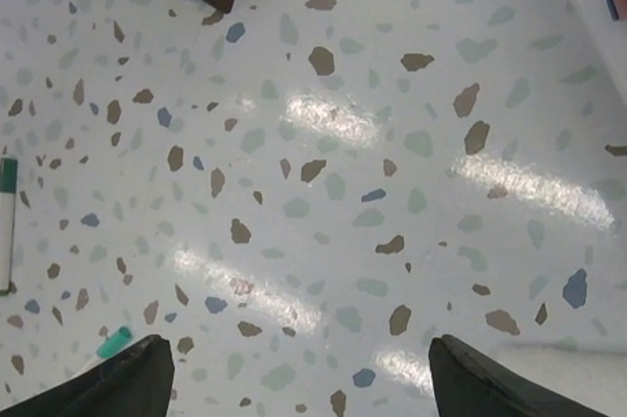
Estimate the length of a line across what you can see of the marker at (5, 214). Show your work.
Physical size ≈ 12.0 cm
Endpoints: (0, 295), (9, 159)
Size in pixels = √((9 − 0)² + (295 − 159)²) = 136 px
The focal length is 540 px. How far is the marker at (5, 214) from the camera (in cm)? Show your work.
Depth = focal length × physical size ÷ size in pixels = 540 × 12.0 ÷ 136 = 47.6 cm
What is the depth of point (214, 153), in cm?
39.0
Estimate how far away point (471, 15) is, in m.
0.314
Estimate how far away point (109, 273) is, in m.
0.437
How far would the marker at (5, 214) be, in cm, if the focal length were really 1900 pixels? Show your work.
Depth = focal length × physical size ÷ size in pixels = 1900 × 12.0 ÷ 136 = 167.6 cm
